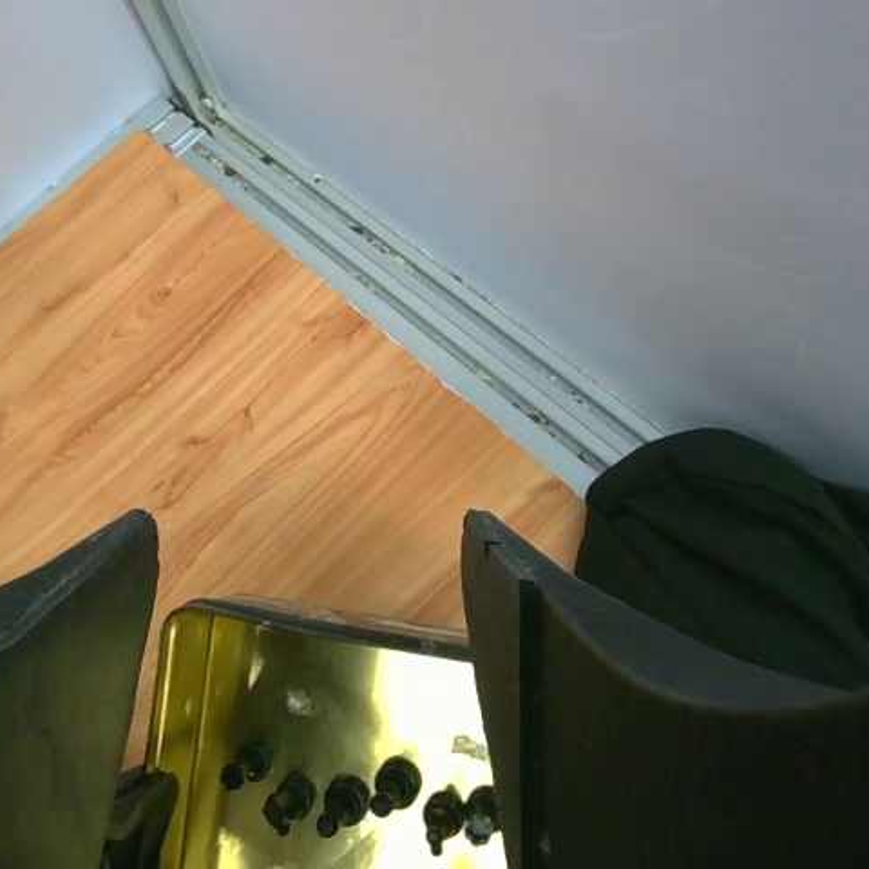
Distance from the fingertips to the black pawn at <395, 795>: 0.224 metres.
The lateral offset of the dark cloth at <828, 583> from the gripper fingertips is 0.204 metres to the right.
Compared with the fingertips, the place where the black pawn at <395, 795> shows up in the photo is lower.
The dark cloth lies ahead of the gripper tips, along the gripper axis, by 0.074 metres.
